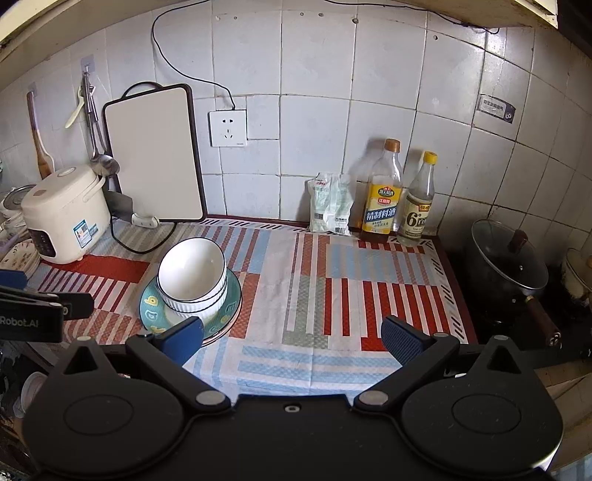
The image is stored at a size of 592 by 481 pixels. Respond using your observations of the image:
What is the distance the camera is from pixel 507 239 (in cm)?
55.4

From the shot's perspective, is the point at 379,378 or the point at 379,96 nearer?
the point at 379,378

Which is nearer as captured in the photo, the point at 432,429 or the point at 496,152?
the point at 432,429

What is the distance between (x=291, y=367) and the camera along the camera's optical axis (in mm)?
430

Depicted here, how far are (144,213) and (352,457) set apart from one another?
0.815 m

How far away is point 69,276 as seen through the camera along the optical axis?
0.557 meters

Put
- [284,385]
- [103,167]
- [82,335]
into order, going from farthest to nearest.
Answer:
[103,167] → [82,335] → [284,385]

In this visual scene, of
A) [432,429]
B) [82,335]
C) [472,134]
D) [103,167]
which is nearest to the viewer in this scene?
[432,429]

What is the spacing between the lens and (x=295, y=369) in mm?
429

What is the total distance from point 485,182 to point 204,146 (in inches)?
29.01

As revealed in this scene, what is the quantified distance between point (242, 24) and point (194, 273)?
51.3 centimetres

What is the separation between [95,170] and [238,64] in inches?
18.44

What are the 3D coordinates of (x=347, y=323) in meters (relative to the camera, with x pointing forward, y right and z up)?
(0.497, 0.104, -0.125)

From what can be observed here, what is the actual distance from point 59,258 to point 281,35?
0.758 m

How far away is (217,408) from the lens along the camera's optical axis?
0.053 m

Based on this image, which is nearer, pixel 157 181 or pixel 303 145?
pixel 303 145

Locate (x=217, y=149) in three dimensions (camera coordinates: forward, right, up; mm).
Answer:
(623, -182, 261)

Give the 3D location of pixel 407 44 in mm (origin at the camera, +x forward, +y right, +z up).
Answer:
(406, 238, 437)

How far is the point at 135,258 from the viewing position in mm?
611

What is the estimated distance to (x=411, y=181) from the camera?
2.039ft

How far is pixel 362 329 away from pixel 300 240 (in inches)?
10.86

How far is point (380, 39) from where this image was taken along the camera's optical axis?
409 millimetres

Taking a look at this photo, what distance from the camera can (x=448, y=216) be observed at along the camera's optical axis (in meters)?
0.670
